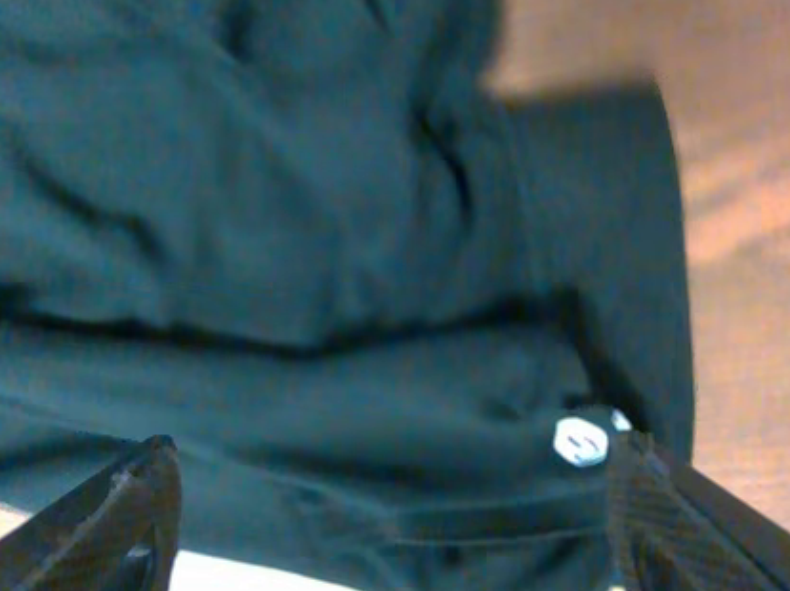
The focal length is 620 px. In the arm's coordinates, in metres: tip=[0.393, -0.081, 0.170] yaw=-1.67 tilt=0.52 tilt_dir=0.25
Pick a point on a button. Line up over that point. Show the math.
Button: pixel (579, 443)
Spot straight below the gripper: (469, 358)
Error right in the picture ≈ 0.046 m
Error up in the picture ≈ -0.034 m
Picture right, in the arm's axes = (cos(yaw), sin(yaw)) = (cos(-1.67), sin(-1.67)) = (-0.099, -0.995)
Picture up, in the arm's axes = (-sin(yaw), cos(yaw)) = (0.995, -0.099)
Move = error right × picture right + error up × picture up = 0.046 × (-0.099, -0.995) + (-0.034) × (0.995, -0.099) = (-0.038, -0.042) m
Target = tip + move = (0.393, -0.081) + (-0.038, -0.042) = (0.355, -0.123) m
Length of the move = √((-0.038)² + (-0.042)²) = 0.057 m
Already lined up (within 0.02 m)? 0.057 ≥ 0.02, so no
